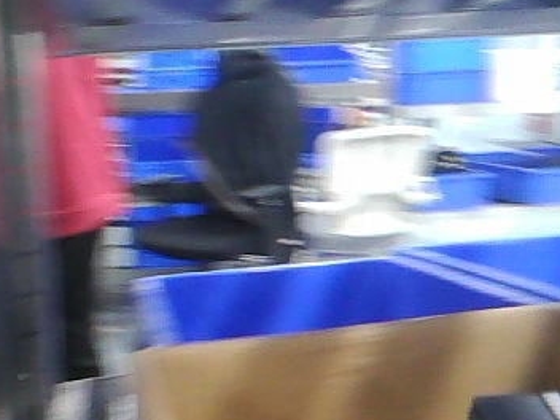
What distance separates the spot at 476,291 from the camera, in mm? ~889 mm
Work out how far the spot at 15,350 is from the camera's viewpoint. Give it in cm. ~83.3 cm
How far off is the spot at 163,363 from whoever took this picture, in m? ~0.507 m
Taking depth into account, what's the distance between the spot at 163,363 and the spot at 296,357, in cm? ~9.8 cm
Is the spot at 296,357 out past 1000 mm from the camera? No
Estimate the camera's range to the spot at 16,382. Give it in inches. ~33.1 in
